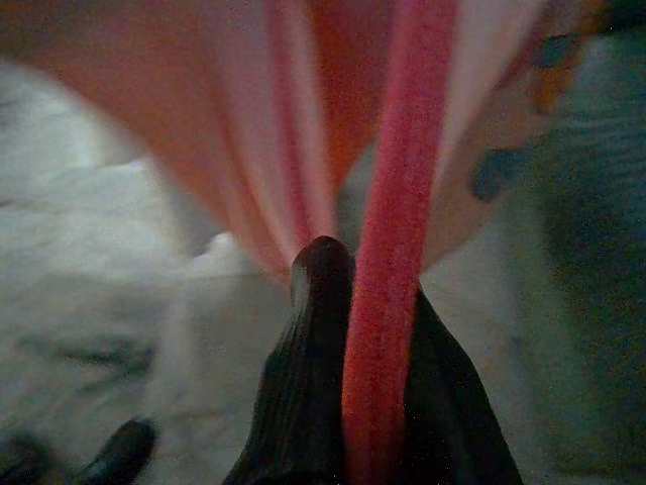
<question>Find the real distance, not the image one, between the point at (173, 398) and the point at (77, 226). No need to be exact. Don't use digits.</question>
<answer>eighteen inches</answer>
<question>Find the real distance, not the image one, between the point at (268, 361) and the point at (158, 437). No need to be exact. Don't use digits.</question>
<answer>twenty-eight inches</answer>
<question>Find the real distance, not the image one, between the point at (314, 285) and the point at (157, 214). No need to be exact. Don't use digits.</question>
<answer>thirty-five inches</answer>
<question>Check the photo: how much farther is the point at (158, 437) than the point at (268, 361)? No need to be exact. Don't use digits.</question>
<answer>twenty-three inches</answer>
